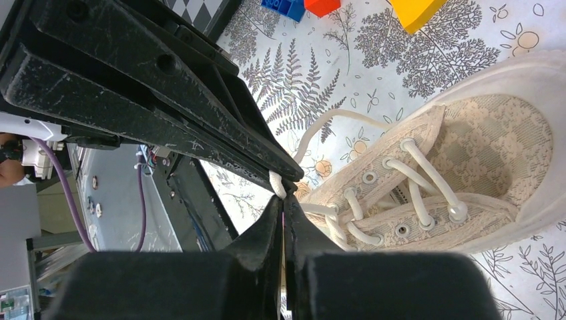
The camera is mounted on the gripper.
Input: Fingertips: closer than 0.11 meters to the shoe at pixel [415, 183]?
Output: yep
